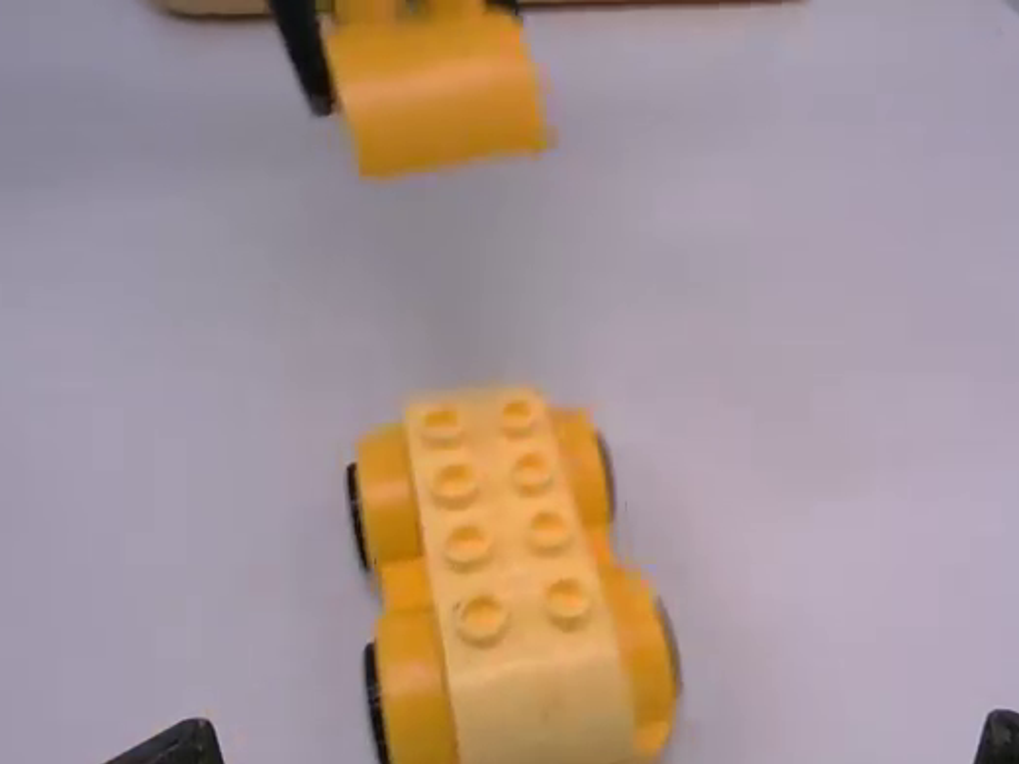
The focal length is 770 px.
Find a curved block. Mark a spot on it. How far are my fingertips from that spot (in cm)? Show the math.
Where the fingertips would meet: pixel (601, 760), depth ~ 9.5 cm
Curved block: pixel (441, 108), depth ~ 12.5 cm
Ahead = object depth - fingertip depth = 12.5 - 9.5 = 3.0 cm
Right of the fingertips ~ -2.6 cm
Down from the fingertips ~ -9.5 cm
Total distance = sqrt(ahead**2 + right**2 + down**2) = sqrt(3.0**2 + (-2.6)**2 + (-9.5)**2) = 10.3 cm
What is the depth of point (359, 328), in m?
0.247
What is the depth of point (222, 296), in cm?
25.2
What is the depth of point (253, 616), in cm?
18.1
